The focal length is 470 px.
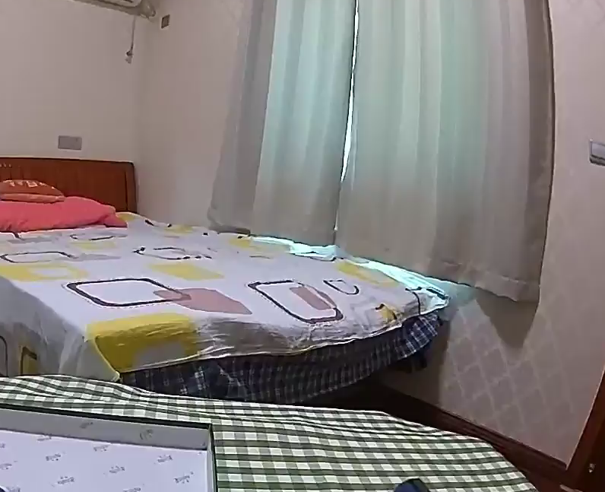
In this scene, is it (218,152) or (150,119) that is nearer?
(218,152)

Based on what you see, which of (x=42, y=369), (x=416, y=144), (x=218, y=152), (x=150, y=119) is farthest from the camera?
(x=150, y=119)

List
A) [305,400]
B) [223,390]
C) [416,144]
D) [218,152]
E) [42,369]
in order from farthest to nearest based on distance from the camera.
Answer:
[218,152] → [416,144] → [305,400] → [223,390] → [42,369]

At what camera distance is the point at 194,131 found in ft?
8.965

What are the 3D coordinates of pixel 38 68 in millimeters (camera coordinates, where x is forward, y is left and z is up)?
(2449, 1538, 1225)

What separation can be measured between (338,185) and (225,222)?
26.82 inches

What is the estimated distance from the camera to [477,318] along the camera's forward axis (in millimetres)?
1729

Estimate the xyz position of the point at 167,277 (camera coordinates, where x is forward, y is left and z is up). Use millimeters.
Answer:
(1156, 344, -78)

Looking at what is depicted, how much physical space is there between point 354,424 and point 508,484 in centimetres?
25.3

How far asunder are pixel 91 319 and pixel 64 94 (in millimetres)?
2490

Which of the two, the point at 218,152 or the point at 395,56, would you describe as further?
the point at 218,152

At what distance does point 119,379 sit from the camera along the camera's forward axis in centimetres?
70.1

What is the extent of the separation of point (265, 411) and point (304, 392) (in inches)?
19.74

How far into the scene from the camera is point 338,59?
6.647ft

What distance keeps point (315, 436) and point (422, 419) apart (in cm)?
137.8

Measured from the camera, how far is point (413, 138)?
182.5cm

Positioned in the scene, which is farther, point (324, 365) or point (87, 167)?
point (87, 167)

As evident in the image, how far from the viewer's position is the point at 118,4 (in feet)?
9.092

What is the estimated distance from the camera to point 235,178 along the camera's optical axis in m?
2.405

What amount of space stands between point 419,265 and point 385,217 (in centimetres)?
24.1

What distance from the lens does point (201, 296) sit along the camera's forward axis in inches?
39.84

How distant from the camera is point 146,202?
9.899 feet

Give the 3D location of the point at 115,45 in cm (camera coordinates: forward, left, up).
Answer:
(285.3, 118.1, 146.8)
